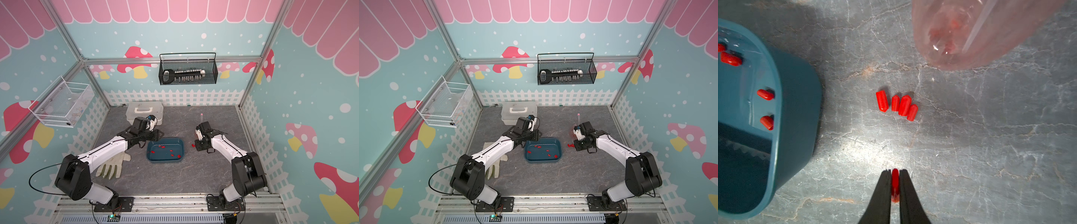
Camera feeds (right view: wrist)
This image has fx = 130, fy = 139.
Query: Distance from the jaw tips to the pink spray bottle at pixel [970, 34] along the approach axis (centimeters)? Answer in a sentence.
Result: The forward offset of the pink spray bottle at pixel [970, 34] from the gripper's fingertips along the tool axis is 8.9 centimeters.
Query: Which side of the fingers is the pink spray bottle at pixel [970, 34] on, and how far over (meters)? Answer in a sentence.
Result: Seen from the wrist camera, the pink spray bottle at pixel [970, 34] is offset from the fingertips by 0.079 meters right.
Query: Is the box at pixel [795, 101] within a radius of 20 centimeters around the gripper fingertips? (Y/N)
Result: Y
